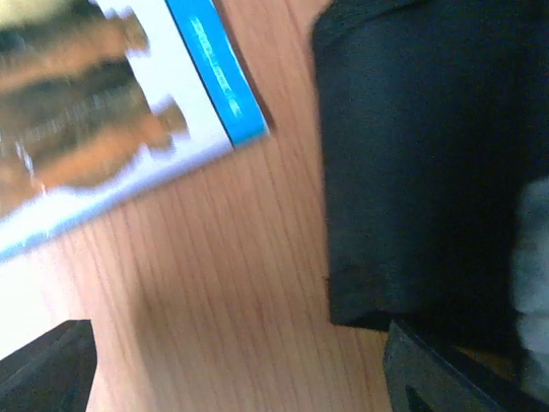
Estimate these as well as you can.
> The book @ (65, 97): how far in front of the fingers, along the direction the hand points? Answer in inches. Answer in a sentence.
Only counting the approach direction, the book @ (65, 97) is forward of the fingertip plane by 1.6in.
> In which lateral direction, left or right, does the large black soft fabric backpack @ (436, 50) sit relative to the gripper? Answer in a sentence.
To reach the large black soft fabric backpack @ (436, 50), the hand has to go right.
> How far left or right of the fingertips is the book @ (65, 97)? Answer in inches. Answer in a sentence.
The left-right offset of the book @ (65, 97) with respect to the end effector is 2.0in to the left.
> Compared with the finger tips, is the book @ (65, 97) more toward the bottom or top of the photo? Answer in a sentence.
The book @ (65, 97) is closer to the top edge than the finger tips.
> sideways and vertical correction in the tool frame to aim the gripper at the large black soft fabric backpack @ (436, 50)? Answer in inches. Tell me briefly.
Move the gripper 1.9in to the right and 2.5in up.
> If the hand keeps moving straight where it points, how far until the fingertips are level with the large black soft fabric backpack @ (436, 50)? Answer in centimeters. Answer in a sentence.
Depth-wise, along the approach, the large black soft fabric backpack @ (436, 50) lies in front of the fingers by 3.2cm.
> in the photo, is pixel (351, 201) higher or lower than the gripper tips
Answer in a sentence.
In the photo, pixel (351, 201) appears higher than the gripper tips.
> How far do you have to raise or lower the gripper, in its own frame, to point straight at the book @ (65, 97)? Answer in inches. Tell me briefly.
It's 2.0in up.
